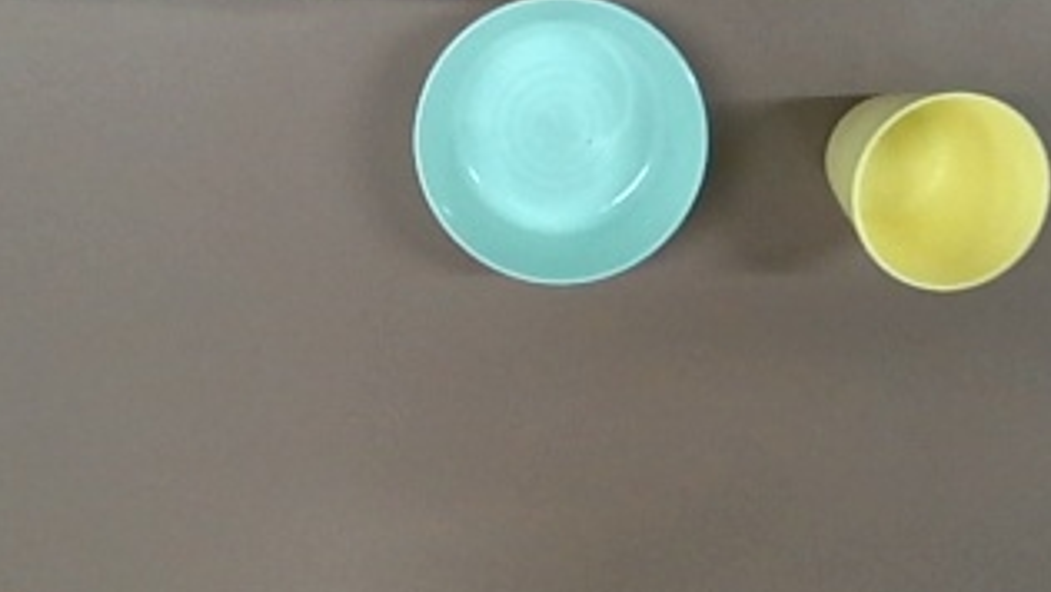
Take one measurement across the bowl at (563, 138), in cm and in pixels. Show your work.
Physical span ≈ 12.5 cm
Edge pixels: (414, 139), (710, 139)
Apparent span = 710 - 414 = 296 px
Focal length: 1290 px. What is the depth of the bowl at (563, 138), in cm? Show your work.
Depth = focal length × physical span / apparent span = 1290 × 12.5 / 296 = 54.5 cm
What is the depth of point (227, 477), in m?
0.598
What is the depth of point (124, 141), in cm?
56.7
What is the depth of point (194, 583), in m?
0.608
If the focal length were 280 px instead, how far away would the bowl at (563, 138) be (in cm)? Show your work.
Depth = focal length × physical span / apparent span = 280 × 12.5 / 296 = 11.8 cm
